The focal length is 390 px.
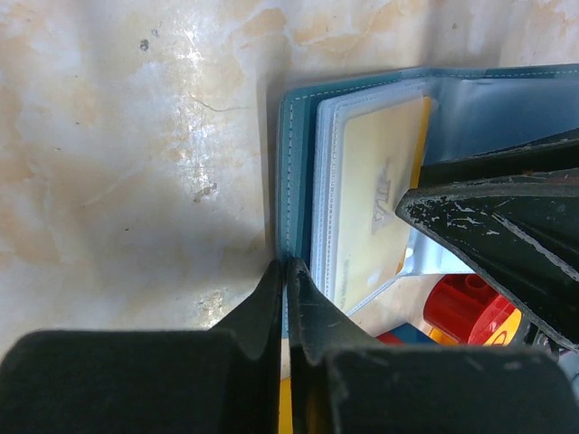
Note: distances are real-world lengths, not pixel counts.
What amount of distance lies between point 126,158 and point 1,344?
0.194ft

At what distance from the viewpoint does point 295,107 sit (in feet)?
0.405

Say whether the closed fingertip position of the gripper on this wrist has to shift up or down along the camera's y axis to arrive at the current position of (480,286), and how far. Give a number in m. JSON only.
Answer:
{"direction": "down", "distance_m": 0.023}

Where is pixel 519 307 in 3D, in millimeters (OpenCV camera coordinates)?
(87, 34, 146)

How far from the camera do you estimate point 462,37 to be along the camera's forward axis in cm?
16.9

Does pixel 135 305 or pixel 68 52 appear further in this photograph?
pixel 135 305

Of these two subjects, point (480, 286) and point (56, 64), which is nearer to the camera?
point (56, 64)

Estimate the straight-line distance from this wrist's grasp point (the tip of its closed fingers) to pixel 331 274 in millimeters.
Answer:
17

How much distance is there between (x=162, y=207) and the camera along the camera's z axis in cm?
11.5

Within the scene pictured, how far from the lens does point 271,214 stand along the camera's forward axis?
142 millimetres

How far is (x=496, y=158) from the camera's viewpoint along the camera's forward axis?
0.507 feet

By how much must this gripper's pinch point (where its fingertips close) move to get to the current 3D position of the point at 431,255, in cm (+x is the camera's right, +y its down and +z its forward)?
(7.1, 0.0, 4.4)

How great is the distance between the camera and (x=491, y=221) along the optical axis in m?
0.141

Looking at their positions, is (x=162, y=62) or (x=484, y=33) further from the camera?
(x=484, y=33)

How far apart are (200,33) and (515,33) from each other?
0.547ft

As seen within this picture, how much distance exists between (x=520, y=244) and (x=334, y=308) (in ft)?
0.280

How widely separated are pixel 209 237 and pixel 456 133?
11.3 centimetres

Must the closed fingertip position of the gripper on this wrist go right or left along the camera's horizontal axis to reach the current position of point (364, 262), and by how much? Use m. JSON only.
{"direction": "right", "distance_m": 0.031}

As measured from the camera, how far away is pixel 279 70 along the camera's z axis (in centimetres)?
12.1

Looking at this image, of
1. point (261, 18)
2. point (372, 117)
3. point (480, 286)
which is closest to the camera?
point (261, 18)

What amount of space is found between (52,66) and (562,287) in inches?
6.67

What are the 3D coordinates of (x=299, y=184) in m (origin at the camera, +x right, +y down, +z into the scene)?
(0.004, -0.011, 0.135)

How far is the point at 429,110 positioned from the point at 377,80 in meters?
0.029

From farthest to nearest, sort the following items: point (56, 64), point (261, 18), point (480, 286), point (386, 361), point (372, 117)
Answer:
point (480, 286)
point (372, 117)
point (261, 18)
point (56, 64)
point (386, 361)

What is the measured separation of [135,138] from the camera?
0.103 metres

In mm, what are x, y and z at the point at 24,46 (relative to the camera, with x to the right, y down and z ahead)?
(-57, -36, 82)

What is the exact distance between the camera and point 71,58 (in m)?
0.088
